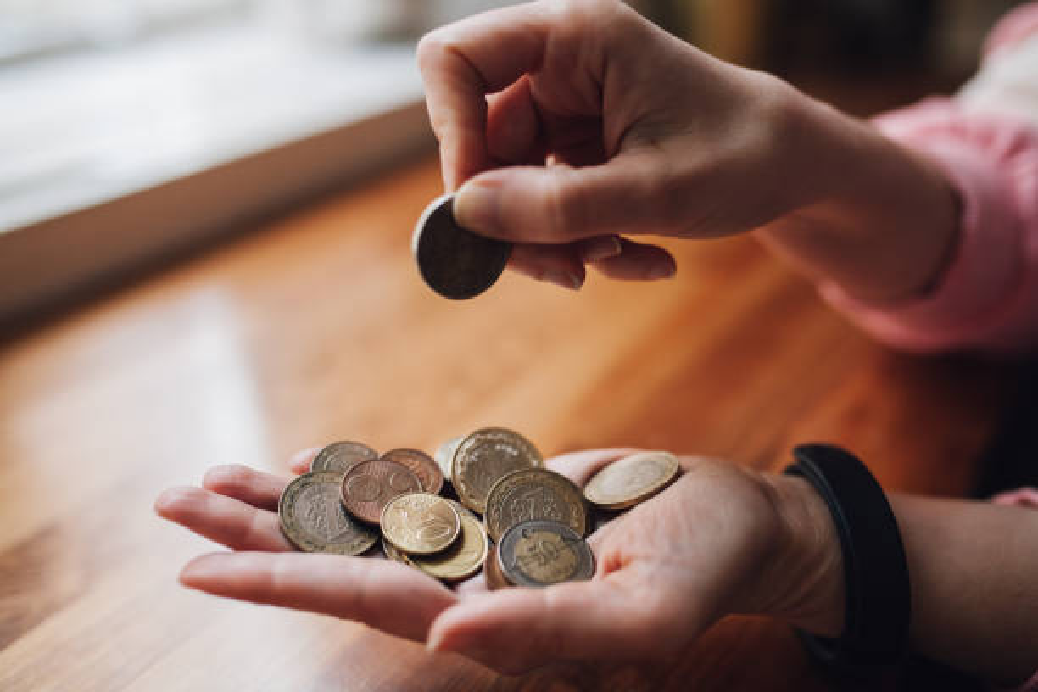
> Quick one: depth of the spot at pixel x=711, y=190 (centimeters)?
25.7
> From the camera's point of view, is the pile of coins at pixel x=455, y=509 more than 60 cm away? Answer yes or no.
No.
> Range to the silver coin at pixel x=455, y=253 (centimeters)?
25.4
